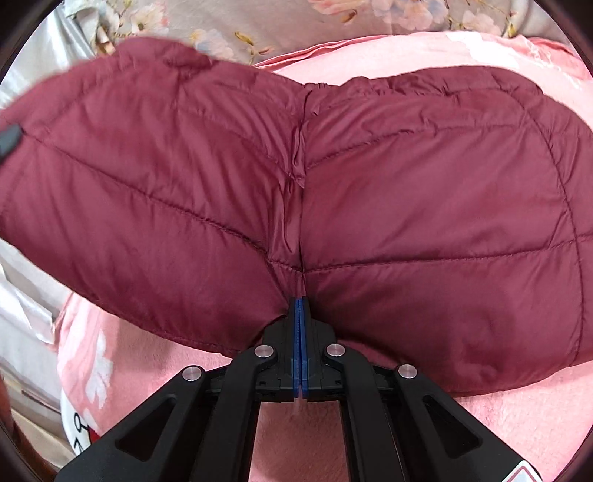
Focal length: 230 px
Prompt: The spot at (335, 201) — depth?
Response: 0.126 m

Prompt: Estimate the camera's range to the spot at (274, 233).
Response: 0.131 m

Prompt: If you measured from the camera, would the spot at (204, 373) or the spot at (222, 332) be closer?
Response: the spot at (204, 373)

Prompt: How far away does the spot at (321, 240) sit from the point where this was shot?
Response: 0.121 m

